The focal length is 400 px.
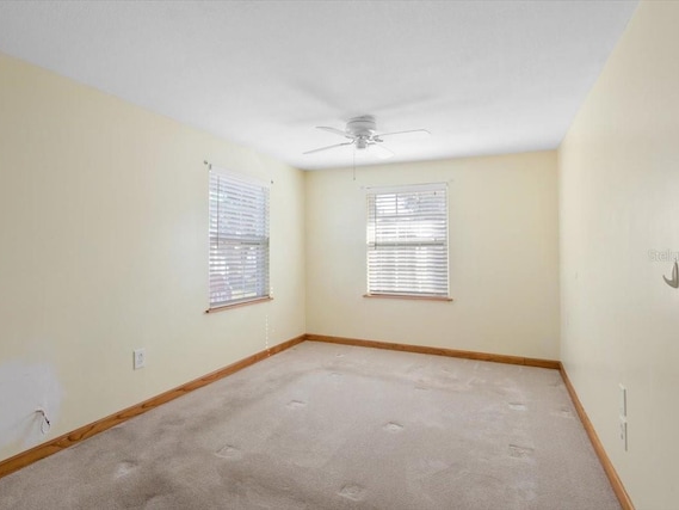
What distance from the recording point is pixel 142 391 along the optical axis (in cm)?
295

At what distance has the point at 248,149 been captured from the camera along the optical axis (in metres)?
4.09

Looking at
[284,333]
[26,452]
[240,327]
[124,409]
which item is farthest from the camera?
[284,333]

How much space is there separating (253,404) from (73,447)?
1192 millimetres

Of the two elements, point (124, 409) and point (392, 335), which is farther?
point (392, 335)

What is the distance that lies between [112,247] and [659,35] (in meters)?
3.10

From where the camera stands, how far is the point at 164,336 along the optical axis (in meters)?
3.15

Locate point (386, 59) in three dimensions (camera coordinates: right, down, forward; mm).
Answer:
(254, -1075, 2201)

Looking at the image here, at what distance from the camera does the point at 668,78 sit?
1411mm

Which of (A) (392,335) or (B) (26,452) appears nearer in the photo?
(B) (26,452)

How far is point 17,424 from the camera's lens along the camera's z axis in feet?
7.10

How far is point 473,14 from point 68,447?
3.24 meters

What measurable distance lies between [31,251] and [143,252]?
2.57 ft

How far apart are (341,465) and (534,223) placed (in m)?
3.19

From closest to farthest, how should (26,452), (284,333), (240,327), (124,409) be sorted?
(26,452) → (124,409) → (240,327) → (284,333)

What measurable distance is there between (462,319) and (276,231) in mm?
2333

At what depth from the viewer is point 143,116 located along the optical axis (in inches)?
116

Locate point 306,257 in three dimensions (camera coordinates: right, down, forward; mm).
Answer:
(-443, 31, 5238)

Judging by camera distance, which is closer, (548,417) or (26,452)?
(26,452)

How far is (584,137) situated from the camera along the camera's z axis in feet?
9.13

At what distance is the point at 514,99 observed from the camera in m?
2.80

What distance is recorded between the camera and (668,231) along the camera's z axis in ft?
4.71

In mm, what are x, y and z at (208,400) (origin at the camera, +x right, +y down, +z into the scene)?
(-1053, 1166, 3161)
